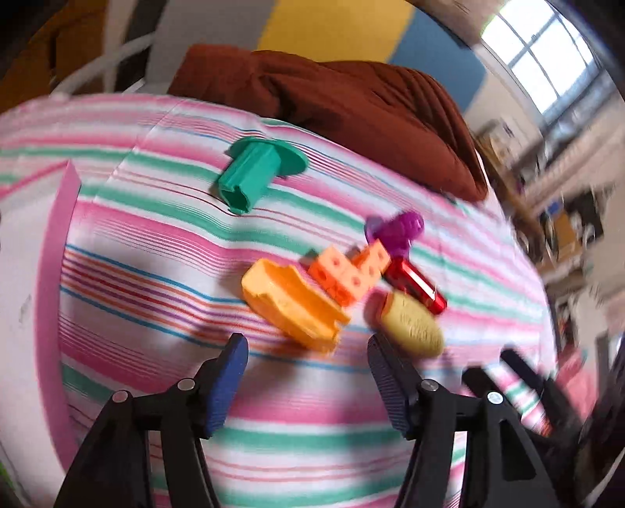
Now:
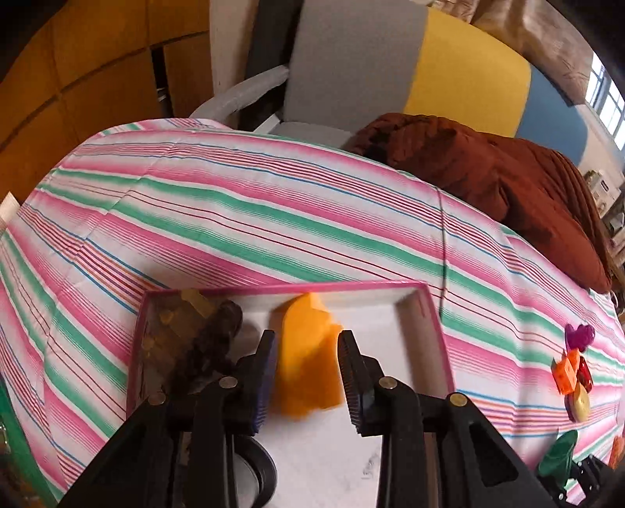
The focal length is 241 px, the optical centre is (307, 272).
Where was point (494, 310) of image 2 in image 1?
[177, 181]
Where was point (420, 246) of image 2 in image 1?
[119, 143]
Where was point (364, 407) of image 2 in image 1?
on the gripper
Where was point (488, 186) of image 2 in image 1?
[244, 82]
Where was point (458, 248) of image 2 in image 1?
[163, 137]
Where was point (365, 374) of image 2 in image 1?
on the gripper
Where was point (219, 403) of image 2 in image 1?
on the gripper
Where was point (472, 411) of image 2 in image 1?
on the gripper
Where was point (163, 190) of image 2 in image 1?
out of view
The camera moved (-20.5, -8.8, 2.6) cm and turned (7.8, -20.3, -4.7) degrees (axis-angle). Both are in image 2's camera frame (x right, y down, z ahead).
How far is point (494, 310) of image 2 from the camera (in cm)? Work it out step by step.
Match in image 1: (177, 181)
Lens distortion: too large to triangulate
Depth ≈ 16.9 cm
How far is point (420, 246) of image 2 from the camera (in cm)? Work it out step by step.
Match in image 1: (119, 143)
Lens distortion: too large to triangulate
Depth ≈ 19.5 cm
